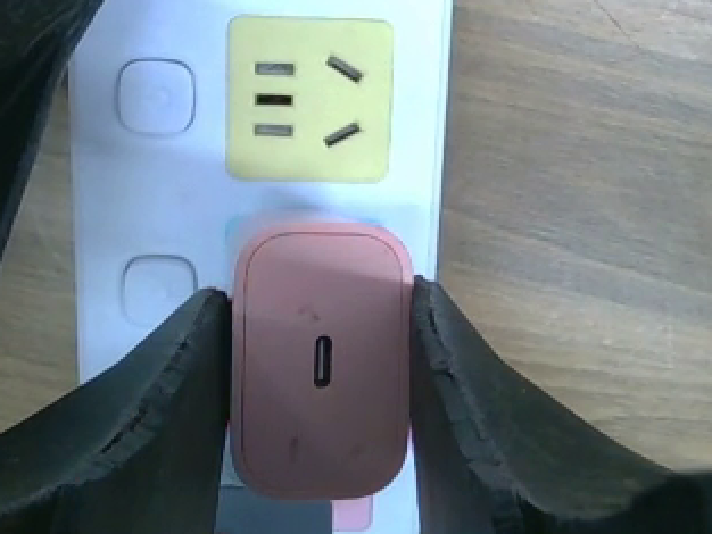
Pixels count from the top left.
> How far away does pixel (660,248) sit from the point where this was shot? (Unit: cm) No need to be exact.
23
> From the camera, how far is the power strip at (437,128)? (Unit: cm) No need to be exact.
19
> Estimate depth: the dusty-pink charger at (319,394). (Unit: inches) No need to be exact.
5
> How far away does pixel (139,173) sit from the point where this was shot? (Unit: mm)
186
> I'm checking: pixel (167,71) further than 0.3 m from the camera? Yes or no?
No.
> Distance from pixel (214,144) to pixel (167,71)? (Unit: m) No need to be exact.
0.02
